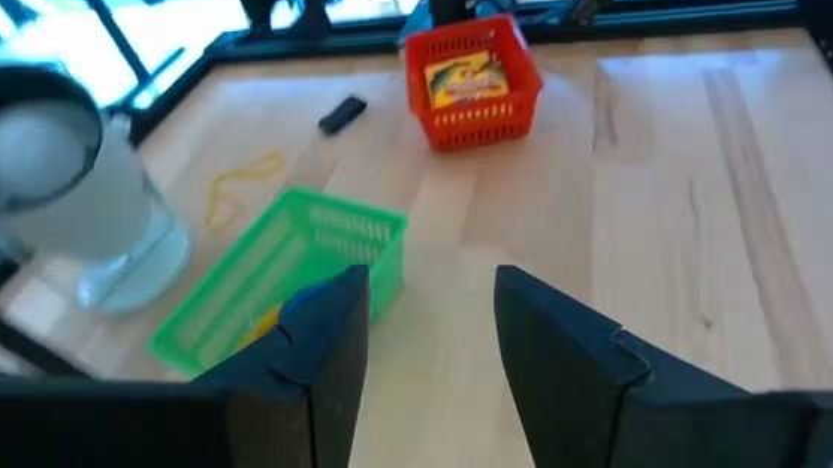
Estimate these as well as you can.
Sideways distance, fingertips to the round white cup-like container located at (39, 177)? 9.4 inches left
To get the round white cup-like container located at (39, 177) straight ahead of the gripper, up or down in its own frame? Down
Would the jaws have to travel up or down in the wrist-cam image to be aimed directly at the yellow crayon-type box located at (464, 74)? Up
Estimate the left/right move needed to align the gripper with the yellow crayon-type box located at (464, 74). 2.7 inches right
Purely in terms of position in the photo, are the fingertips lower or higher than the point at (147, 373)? Higher
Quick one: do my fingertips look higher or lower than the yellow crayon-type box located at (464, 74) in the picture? Lower
